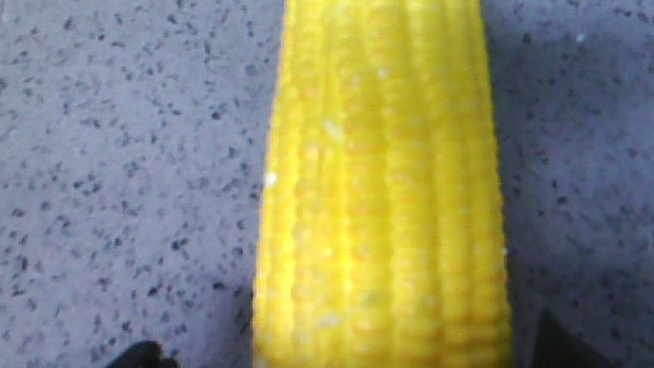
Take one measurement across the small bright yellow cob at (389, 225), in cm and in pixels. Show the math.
True size ≈ 4.8 cm
Edges: (262, 225), (502, 225)
Apparent size = 502 − 262 = 240 px
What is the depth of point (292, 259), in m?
0.116
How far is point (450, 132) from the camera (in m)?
0.119
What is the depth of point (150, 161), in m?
0.157
